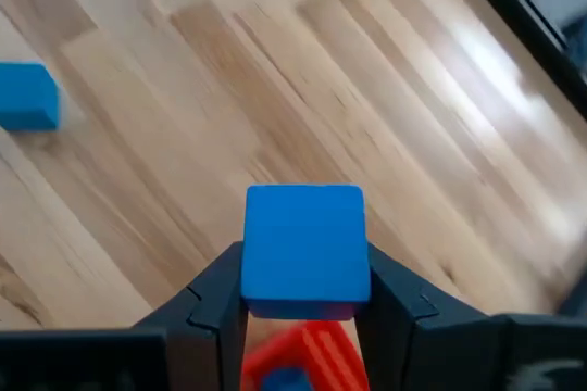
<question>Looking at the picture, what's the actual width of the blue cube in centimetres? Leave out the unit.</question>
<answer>3</answer>
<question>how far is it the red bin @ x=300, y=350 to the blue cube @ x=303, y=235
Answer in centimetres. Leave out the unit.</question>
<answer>16</answer>
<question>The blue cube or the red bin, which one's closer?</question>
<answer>blue cube</answer>
